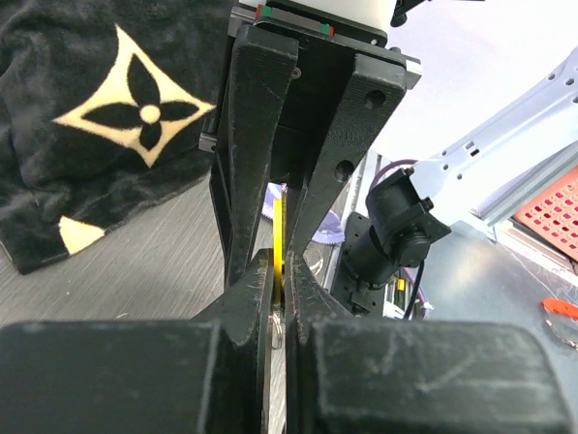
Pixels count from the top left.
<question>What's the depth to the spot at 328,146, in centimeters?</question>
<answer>roughly 15.3 cm</answer>
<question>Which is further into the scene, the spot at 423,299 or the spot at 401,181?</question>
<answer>the spot at 423,299</answer>
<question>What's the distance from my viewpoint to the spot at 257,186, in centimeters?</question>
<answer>roughly 15.9 cm</answer>
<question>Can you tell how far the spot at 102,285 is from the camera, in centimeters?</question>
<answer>roughly 35.0 cm</answer>
